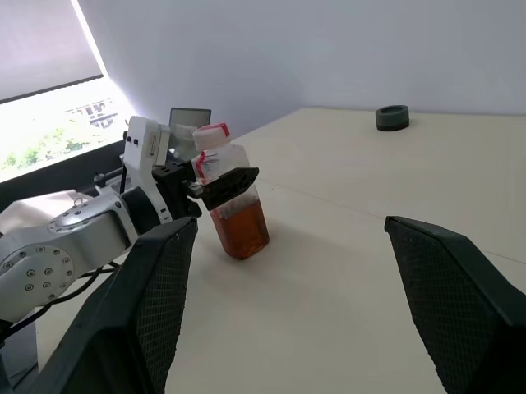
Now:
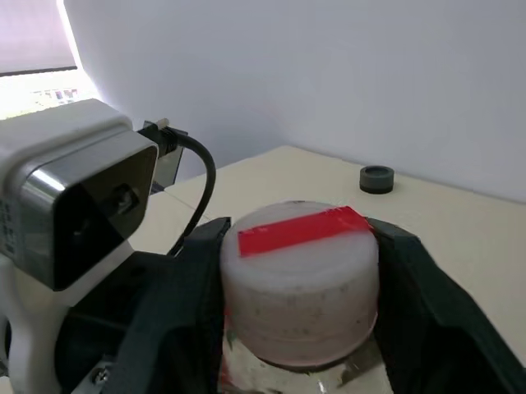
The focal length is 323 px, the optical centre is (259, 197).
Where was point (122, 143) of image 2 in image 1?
moved
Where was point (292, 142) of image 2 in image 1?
[310, 104]
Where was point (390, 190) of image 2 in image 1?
[407, 125]
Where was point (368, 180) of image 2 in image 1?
[383, 119]
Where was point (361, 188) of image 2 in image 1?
[378, 128]
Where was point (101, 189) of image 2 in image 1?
moved
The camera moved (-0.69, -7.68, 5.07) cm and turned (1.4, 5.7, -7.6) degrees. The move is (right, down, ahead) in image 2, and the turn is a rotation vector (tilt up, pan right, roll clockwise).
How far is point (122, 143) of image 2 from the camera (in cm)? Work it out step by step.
Match in image 1: it moved, so can't triangulate
Depth by eye ~ 10.3 cm
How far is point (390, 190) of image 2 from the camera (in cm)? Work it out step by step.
Match in image 1: (407, 125)
Lens distortion: small
Corrected for the turn = (407, 125) rotated by (-1.4, -5.7, 7.6) degrees = (376, 153)
Parallax in y = 153 - 190 = -37 px
Pixels from centre = 153 - 197 = -44 px
Depth = (focal length * move down - pixels from centre * move ahead) / parallax = (323 * (-7.68) - (-44) * 5.07) / (-37) = (-2480.64 - (-223.08)) / (-37) = -2257.56 / (-37) = 61.0 cm
